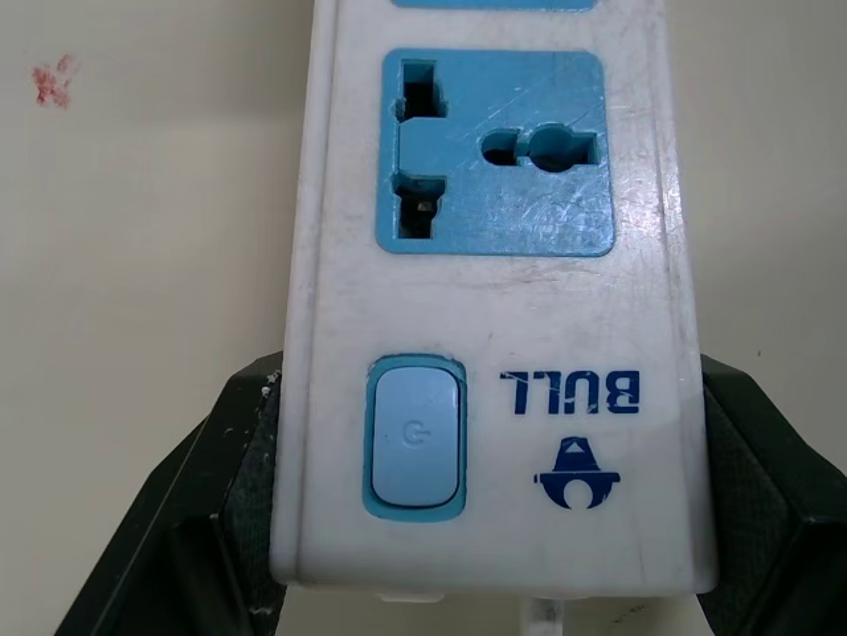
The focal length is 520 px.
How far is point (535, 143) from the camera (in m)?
0.081
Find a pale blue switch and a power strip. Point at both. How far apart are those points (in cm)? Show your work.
Pale blue switch: at (416, 400), depth ~ 7.1 cm
Power strip: at (492, 429), depth ~ 7.0 cm
Offset across the image ~ 1.1 cm
Depth offset = 7.1 - 7.0 = 0.1 cm
Distance = sqrt(offset across the image**2 + depth offset**2) = sqrt(1.1**2 + 0.1**2) = 1.1 cm
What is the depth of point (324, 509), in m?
0.069
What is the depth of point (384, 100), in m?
0.081
